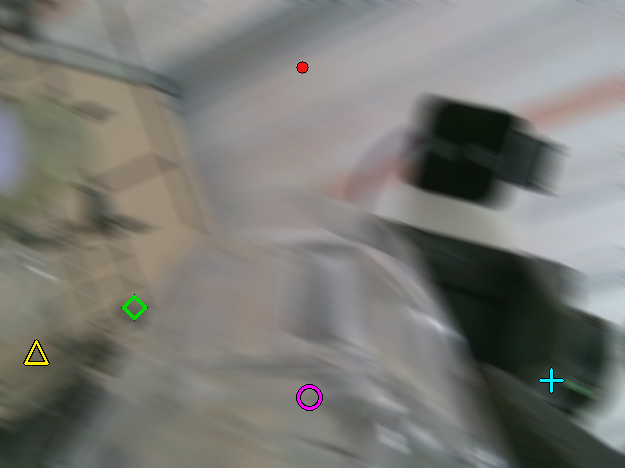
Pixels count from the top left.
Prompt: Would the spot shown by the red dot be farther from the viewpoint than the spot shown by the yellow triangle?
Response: yes

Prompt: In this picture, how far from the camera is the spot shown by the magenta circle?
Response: Somewhere near 7.0 cm.

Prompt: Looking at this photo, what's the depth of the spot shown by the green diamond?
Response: Close to 46.4 cm.

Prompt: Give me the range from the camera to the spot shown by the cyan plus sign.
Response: 19.9 cm, roughly.

